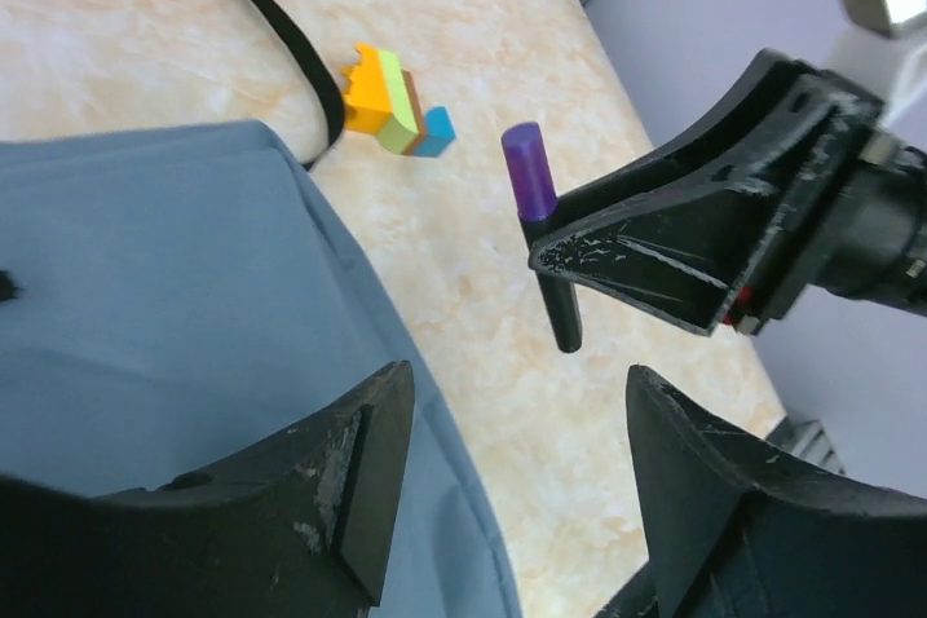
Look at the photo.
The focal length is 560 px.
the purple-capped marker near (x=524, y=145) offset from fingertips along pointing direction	10.2 cm
